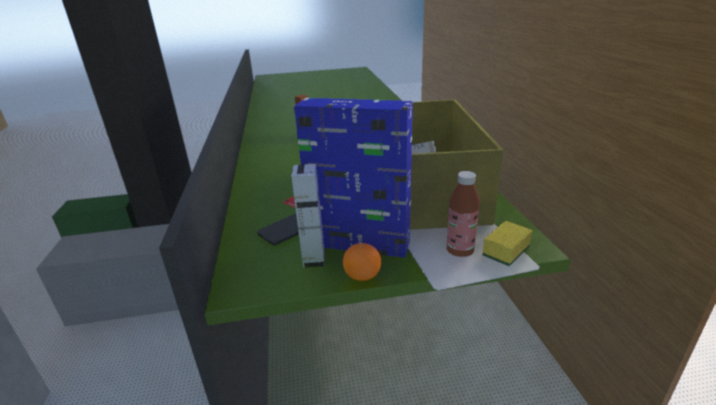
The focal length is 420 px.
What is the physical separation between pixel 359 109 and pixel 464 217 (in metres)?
0.270

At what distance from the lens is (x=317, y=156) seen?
0.749m

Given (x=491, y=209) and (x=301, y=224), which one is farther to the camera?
(x=491, y=209)

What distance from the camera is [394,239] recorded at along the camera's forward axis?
788 millimetres

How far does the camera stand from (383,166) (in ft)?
2.373

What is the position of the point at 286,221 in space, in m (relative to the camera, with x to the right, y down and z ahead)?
(-0.158, 0.042, 0.929)

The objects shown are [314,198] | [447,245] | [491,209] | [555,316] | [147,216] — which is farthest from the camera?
[147,216]

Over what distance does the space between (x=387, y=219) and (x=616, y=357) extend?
896mm

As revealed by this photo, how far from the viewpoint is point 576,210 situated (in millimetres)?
1290

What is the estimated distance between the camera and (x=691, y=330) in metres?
0.941

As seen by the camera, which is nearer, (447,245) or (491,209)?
(447,245)

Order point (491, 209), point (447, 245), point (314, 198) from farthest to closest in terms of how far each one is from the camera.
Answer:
point (491, 209)
point (447, 245)
point (314, 198)

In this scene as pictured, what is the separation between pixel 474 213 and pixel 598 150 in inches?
25.09

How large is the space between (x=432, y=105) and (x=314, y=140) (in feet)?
1.709

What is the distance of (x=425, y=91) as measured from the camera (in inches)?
101.83

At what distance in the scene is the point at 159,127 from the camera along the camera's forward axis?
2022 mm

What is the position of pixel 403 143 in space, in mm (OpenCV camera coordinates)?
(75, -98, 694)

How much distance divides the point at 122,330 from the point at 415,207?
1.478 meters

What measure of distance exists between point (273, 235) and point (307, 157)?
213 millimetres

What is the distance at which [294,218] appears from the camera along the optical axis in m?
0.937

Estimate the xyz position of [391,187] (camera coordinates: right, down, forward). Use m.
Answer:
(0.059, -0.026, 0.739)

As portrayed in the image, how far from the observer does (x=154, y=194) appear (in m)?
1.957

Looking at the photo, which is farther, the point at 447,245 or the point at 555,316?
the point at 555,316
